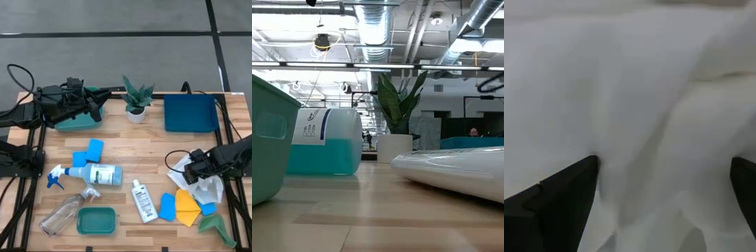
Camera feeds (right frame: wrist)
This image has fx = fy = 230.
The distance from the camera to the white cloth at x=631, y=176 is 114mm.
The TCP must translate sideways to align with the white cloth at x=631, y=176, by 17mm to the left.
